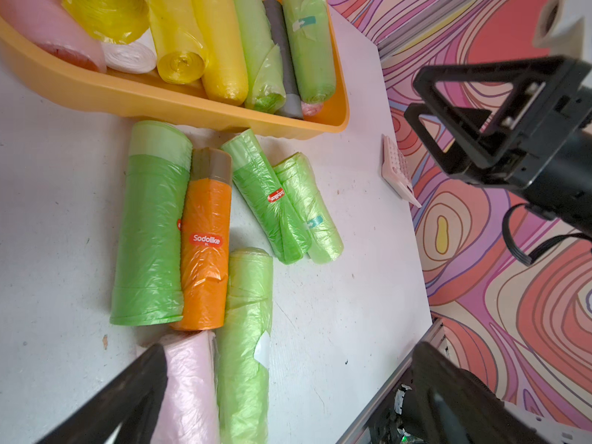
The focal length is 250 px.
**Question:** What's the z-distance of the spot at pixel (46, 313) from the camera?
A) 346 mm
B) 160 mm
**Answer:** B)

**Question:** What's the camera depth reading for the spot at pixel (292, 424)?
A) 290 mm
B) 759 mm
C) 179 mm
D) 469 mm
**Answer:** A)

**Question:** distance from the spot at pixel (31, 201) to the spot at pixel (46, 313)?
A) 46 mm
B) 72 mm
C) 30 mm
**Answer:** B)

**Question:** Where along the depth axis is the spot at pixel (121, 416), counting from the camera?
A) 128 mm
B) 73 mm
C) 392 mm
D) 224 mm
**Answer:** B)

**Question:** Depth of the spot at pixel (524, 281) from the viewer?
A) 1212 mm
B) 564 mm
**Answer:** B)

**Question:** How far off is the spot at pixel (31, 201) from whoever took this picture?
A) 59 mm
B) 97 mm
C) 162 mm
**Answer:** C)

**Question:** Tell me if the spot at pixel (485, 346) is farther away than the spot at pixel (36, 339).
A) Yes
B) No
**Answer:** A)

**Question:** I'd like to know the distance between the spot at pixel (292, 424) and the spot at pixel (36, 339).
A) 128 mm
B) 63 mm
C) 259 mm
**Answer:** C)

